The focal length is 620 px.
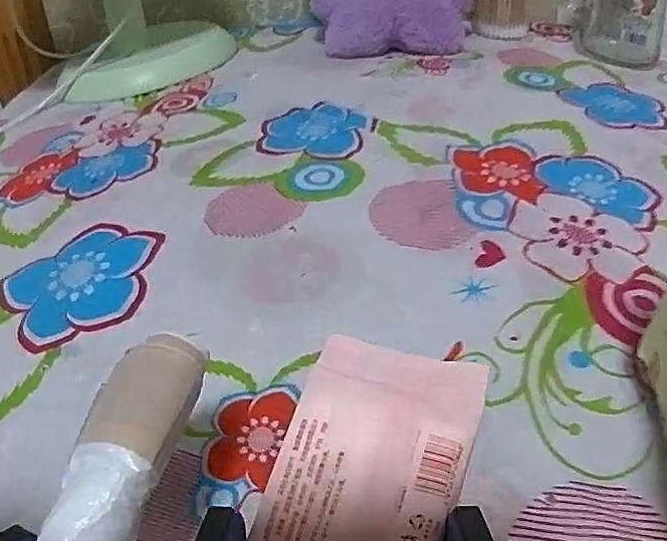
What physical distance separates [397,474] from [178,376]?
0.061m

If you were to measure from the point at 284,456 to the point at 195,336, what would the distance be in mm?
133

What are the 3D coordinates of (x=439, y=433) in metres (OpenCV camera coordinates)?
(0.022, 0.034, 0.124)

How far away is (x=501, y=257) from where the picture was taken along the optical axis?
0.275 meters

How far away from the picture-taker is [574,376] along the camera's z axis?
216mm

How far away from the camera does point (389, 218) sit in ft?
1.003

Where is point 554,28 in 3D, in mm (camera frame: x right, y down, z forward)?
(228, -262, 589)

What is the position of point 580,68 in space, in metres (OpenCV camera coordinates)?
(0.208, -0.180, 0.484)

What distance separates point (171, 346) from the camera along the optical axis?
15.2 cm

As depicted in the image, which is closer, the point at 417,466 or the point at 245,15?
the point at 417,466

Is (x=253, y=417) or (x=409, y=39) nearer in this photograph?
(x=253, y=417)

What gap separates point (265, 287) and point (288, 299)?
0.047 feet

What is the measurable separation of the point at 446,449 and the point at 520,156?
10.65 inches

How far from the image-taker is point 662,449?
0.186 metres

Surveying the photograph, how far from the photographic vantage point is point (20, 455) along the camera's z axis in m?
0.205

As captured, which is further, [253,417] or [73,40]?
[73,40]

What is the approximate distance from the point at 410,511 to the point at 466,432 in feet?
0.069

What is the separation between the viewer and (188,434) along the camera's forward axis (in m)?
0.208

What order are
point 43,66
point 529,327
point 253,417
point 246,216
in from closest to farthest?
point 253,417 < point 529,327 < point 246,216 < point 43,66

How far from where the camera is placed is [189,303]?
0.873 ft

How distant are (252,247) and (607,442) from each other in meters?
0.182

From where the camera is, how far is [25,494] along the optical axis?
7.55 inches

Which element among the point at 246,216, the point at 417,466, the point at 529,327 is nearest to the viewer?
the point at 417,466
